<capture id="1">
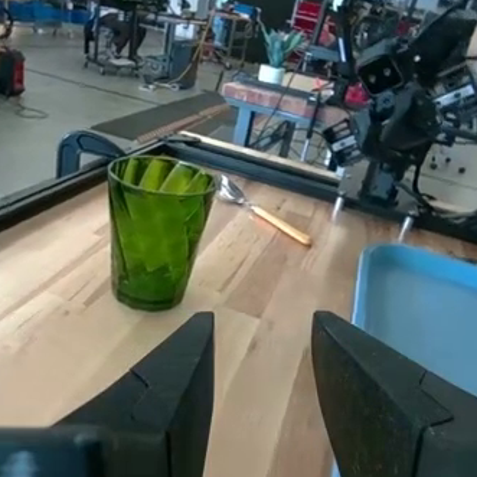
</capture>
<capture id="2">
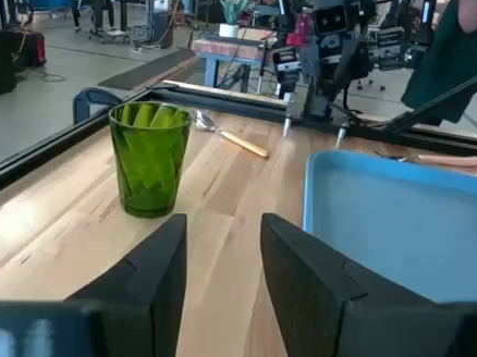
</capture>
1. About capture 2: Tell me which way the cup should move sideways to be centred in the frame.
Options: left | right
right
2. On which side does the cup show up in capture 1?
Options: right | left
left
